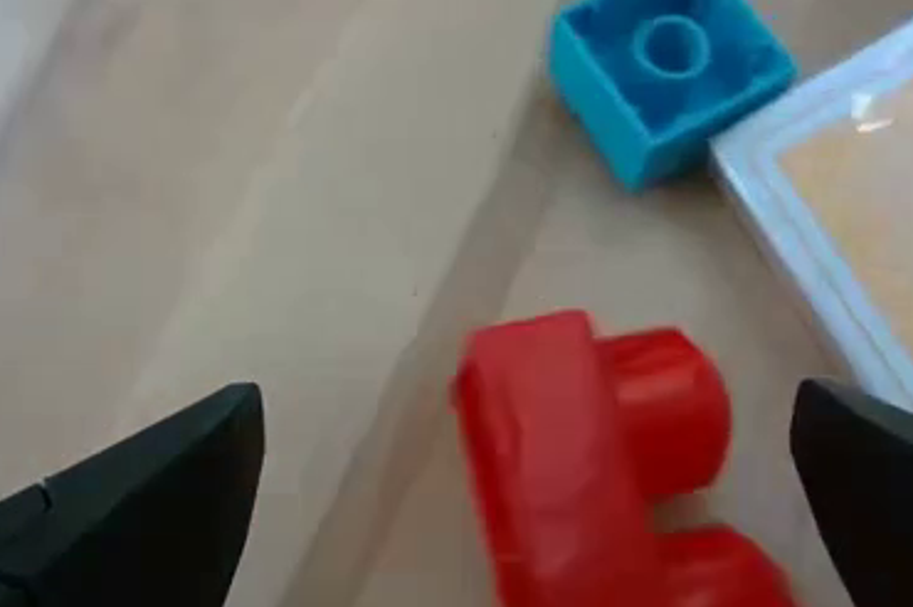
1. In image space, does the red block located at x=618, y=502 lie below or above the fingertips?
The red block located at x=618, y=502 appears below the fingertips in the picture.
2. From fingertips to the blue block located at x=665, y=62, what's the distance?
About 75mm from the blue block located at x=665, y=62.
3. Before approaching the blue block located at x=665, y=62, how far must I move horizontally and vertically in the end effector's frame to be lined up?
You'd move 27mm to the right and 42mm up.
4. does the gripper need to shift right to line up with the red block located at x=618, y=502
Yep
